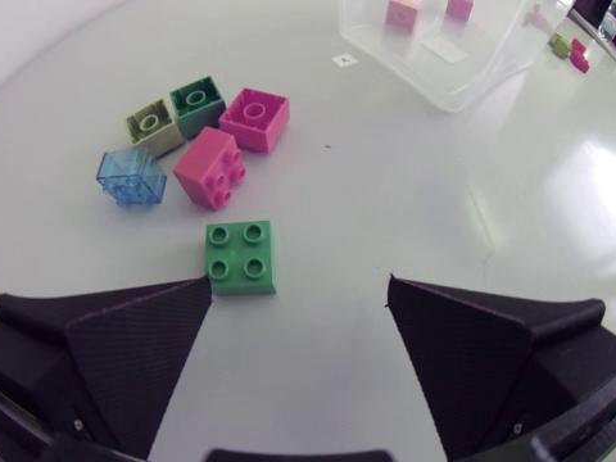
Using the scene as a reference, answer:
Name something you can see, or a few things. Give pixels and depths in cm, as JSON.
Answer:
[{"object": "green brick", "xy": [241, 254], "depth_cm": 12.8}]

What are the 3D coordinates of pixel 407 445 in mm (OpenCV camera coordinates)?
(50, 109, 111)

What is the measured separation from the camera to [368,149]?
0.575ft

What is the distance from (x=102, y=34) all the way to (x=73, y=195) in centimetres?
28.7

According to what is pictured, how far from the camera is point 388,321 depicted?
13.6cm

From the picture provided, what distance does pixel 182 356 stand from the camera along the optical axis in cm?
8.1

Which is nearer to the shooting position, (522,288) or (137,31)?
(522,288)

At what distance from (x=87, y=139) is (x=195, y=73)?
0.11m

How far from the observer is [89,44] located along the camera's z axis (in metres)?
0.25

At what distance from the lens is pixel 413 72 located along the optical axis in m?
0.21

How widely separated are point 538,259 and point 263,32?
0.30 meters

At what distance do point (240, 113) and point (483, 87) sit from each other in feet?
0.71

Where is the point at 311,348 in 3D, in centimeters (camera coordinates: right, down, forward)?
(0.2, 5.6, 13.1)

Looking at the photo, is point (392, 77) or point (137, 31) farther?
point (137, 31)

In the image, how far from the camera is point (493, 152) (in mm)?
180

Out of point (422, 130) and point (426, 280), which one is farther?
point (422, 130)

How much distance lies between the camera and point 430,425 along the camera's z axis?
0.12 m

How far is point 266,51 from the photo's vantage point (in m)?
0.22
